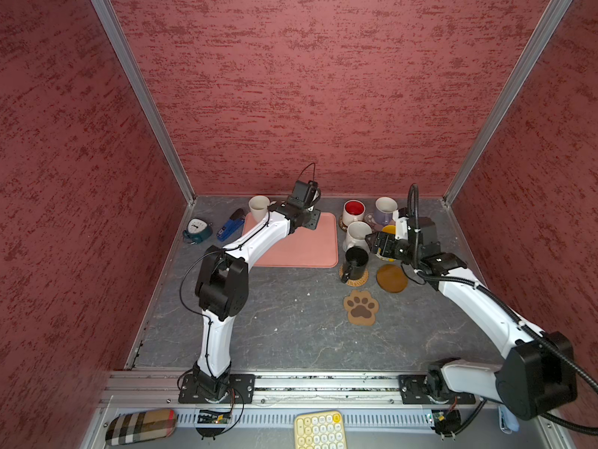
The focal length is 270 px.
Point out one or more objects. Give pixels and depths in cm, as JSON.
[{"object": "lavender mug", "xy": [385, 206], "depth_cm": 113.6}, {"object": "white mug", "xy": [357, 231], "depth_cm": 103.3}, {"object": "white mug red inside", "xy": [353, 210], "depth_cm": 108.7}, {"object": "woven rattan coaster", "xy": [359, 282], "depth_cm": 97.2}, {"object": "brown paw print coaster", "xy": [361, 307], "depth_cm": 91.2}, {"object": "large round wooden coaster", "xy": [391, 278], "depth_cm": 97.8}]
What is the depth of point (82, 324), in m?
0.68
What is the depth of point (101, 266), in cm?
73.6
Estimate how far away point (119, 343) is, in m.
0.81
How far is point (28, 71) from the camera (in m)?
0.54
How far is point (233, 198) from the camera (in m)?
1.24
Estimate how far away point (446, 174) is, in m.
1.18
